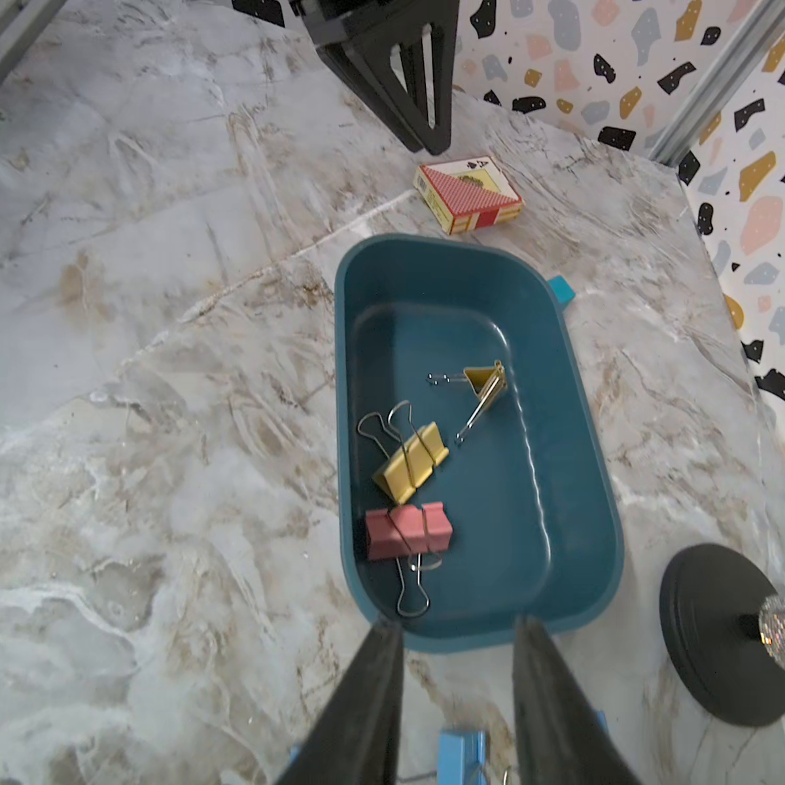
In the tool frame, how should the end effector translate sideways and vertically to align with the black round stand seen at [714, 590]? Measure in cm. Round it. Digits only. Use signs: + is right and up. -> (+19, -18)
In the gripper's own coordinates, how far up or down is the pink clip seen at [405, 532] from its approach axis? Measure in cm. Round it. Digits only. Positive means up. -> -10
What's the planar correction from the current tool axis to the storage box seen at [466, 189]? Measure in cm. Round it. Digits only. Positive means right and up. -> (+0, +6)
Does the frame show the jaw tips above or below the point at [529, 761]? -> above
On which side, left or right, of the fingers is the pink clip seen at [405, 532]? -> left
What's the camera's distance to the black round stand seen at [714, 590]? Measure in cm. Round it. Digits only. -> 32
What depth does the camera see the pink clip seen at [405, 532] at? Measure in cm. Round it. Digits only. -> 27
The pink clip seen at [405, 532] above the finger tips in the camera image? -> yes
